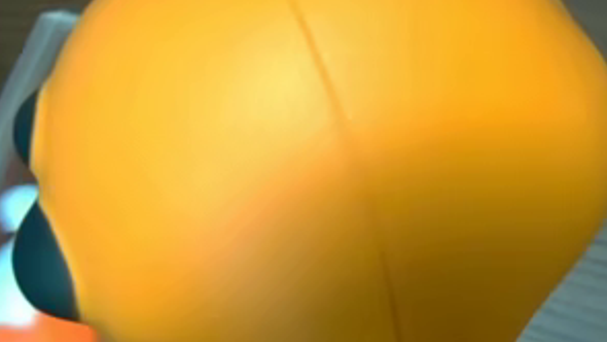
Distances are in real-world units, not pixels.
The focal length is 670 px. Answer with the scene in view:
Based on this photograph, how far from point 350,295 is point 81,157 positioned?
2.9 cm

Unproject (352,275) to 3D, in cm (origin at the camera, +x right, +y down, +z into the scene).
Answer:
(0.5, 1.0, 6.0)

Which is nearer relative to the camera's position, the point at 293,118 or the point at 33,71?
the point at 293,118

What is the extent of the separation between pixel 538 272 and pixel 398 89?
0.03 m

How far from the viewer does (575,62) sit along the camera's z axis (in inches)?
2.69

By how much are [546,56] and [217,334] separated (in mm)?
42

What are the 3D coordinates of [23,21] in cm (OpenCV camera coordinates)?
(-16.2, -8.6, 40.5)

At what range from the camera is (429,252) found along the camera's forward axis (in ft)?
0.20

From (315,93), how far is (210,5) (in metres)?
0.01

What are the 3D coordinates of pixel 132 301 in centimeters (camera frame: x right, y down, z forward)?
(-1.6, 1.3, 6.4)

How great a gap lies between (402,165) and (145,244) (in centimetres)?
2.5

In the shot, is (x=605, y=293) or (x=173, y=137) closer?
(x=173, y=137)

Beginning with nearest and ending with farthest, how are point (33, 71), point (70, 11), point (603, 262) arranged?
point (33, 71), point (603, 262), point (70, 11)

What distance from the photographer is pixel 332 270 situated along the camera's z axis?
6.0cm

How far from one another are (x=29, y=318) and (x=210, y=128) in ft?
0.76

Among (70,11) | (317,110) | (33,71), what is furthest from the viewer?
(70,11)

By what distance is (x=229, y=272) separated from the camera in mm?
61

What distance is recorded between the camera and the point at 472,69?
0.206 feet

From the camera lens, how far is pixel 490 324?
0.215ft

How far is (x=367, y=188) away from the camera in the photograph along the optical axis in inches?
2.36

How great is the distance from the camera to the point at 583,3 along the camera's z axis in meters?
0.35

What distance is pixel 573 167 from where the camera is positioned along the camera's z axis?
6.6 cm

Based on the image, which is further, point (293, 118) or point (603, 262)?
point (603, 262)
